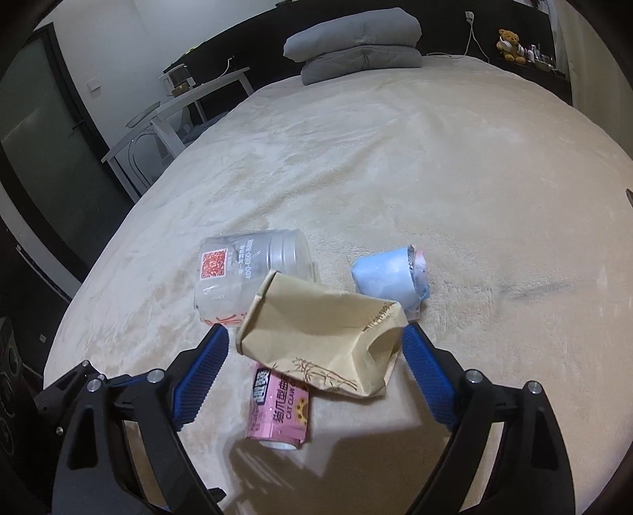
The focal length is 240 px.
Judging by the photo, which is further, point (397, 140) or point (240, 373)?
point (397, 140)

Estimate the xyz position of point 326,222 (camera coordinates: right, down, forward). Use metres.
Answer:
(0.012, -0.038, 0.226)

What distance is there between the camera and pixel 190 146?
74.9 cm

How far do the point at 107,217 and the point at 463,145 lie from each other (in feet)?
5.238

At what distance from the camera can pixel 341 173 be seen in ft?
0.878

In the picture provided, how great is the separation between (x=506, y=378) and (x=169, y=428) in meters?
0.167

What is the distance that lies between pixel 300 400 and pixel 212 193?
341 millimetres

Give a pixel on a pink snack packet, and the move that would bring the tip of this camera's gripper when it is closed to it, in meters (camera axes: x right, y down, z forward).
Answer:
(279, 408), offset (-0.020, 0.041, -0.016)

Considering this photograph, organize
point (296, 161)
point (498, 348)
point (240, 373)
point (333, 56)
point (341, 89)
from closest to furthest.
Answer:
point (498, 348) < point (240, 373) < point (296, 161) < point (341, 89) < point (333, 56)

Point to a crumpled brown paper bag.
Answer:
(320, 336)

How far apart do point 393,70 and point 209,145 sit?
80.0 cm

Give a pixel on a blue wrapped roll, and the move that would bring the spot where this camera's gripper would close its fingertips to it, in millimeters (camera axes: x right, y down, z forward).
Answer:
(389, 281), offset (45, -25, 12)

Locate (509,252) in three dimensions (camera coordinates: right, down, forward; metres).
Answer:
(0.156, -0.009, 0.147)

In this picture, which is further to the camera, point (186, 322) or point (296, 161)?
point (296, 161)

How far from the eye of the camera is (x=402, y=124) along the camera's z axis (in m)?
0.314

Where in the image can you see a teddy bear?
[510,43]

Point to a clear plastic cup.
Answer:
(245, 277)

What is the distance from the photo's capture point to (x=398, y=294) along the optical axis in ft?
0.457

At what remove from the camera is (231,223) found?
274 mm

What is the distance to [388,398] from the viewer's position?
0.123 metres

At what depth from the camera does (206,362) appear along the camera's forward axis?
0.085 m

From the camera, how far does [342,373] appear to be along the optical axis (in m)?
0.118

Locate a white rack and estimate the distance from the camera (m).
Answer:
(169, 135), 0.794 m
